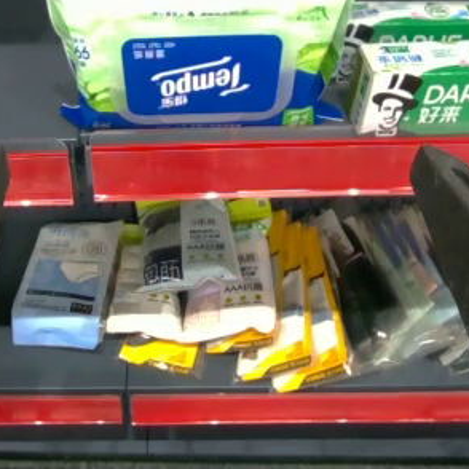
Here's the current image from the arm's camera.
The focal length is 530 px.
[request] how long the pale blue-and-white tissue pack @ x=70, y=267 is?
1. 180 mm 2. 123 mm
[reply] 1.
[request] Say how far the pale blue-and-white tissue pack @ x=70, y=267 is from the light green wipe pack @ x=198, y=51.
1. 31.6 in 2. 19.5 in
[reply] 2.
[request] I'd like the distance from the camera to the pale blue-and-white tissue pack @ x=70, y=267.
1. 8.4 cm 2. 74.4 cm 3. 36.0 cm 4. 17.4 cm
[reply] 2.
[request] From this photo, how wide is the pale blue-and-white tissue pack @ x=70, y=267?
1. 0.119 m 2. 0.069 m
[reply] 1.
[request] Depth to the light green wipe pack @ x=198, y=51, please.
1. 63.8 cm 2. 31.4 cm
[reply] 2.
